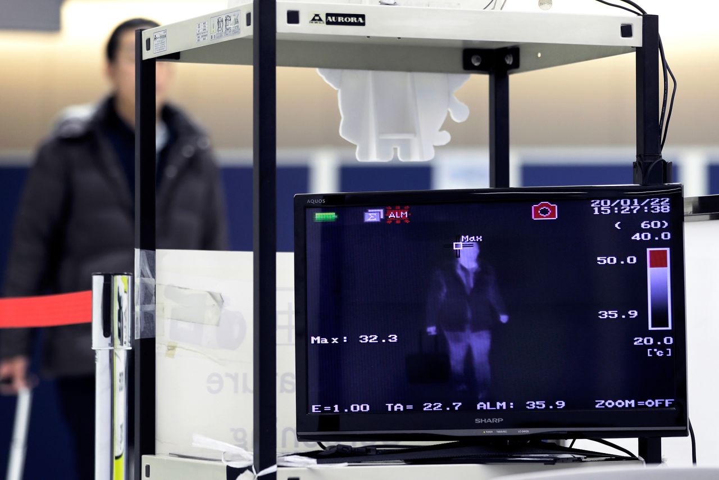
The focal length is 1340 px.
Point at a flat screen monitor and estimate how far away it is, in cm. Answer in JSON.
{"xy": [490, 313], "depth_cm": 256.3}
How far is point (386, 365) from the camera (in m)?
2.56
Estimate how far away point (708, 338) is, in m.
2.85
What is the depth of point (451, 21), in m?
2.52
